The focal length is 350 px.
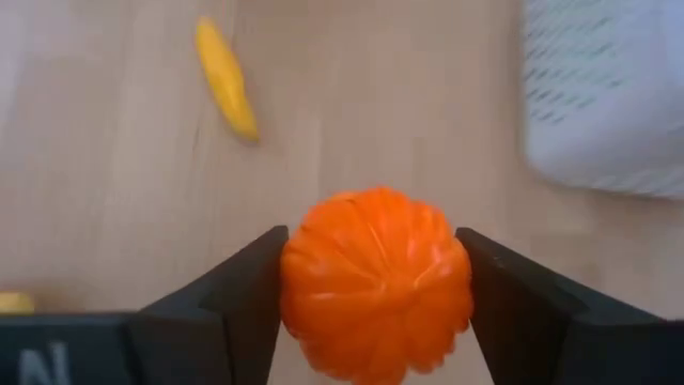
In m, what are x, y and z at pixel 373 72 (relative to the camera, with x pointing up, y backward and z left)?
(0.062, -0.183, -0.017)

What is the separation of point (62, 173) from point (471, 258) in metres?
0.17

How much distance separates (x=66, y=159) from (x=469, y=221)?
0.19m

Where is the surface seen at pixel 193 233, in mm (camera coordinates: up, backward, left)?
(-20, -157, 67)

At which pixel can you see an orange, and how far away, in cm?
(376, 280), 8.1 cm

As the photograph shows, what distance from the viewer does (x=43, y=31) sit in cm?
16.8

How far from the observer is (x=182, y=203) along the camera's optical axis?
159mm

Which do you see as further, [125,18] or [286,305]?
[125,18]

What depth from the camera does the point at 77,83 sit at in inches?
6.48

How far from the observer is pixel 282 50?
18.0cm

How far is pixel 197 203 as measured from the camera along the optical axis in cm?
16.0

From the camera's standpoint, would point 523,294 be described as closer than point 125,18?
Yes

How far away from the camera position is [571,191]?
18.0 cm

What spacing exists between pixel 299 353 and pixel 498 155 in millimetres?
138

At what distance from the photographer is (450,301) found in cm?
8.5

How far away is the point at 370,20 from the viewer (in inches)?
7.44

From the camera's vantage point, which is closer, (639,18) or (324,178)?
(639,18)

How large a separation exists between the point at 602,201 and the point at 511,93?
7.4 cm
